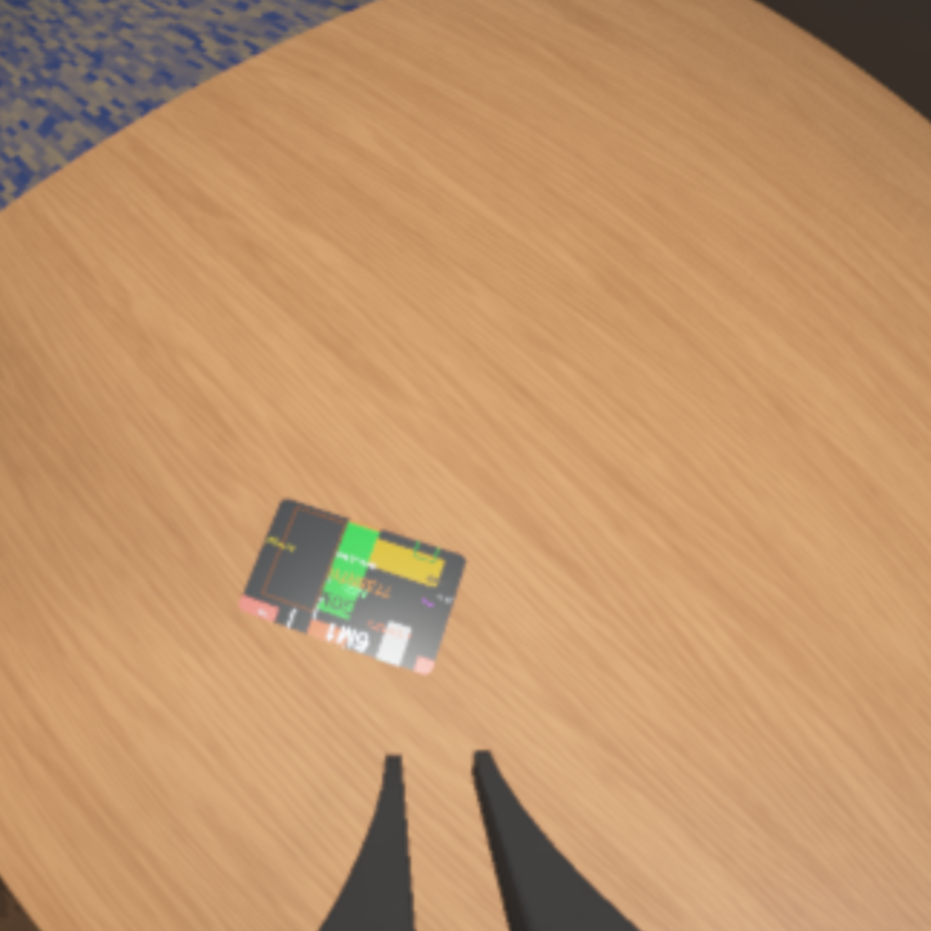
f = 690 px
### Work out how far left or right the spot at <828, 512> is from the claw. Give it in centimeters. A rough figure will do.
right by 22 cm

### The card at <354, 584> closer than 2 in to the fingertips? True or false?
false

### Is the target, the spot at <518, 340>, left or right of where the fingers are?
right

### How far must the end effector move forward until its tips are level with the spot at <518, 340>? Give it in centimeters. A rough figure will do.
approximately 19 cm

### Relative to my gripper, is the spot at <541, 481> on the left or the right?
right

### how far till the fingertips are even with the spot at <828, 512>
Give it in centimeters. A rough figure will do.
approximately 14 cm

